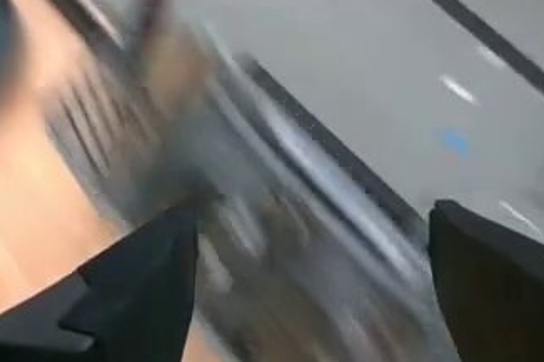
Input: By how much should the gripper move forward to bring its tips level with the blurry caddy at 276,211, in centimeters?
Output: About 17.8 centimeters
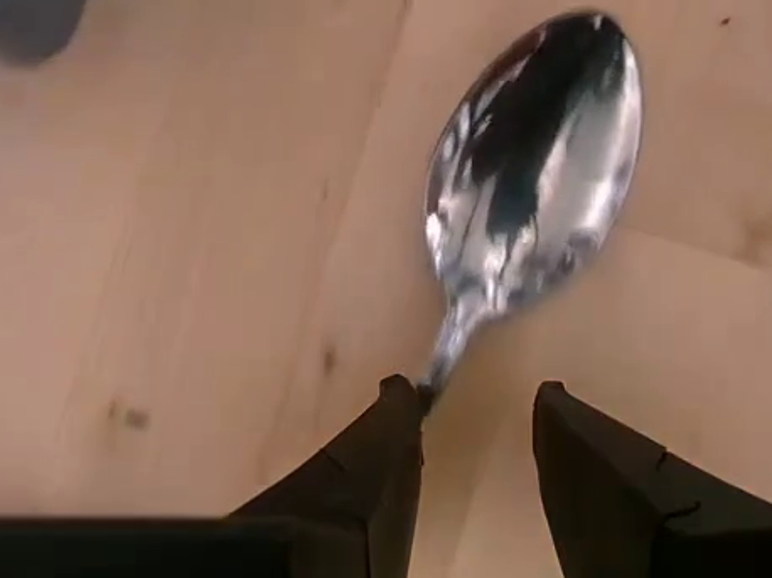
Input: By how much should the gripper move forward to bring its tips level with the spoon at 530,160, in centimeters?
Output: About 0.9 centimeters
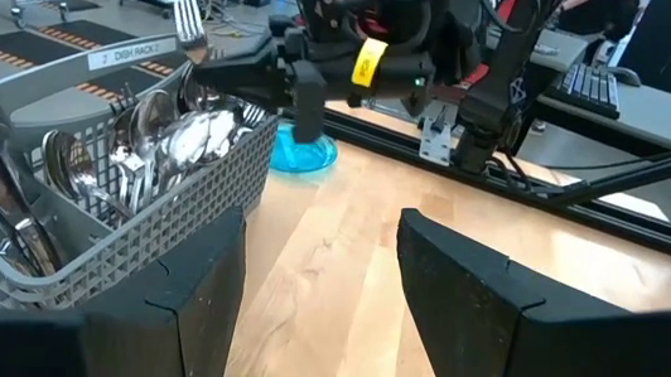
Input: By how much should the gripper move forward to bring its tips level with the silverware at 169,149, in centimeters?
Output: About 22.0 centimeters
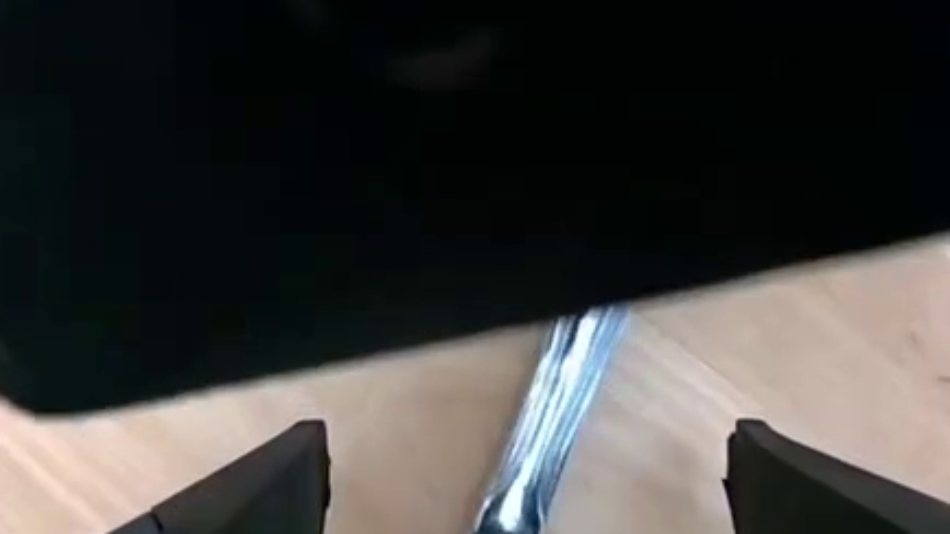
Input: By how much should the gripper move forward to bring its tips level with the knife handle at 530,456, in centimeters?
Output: About 0.6 centimeters
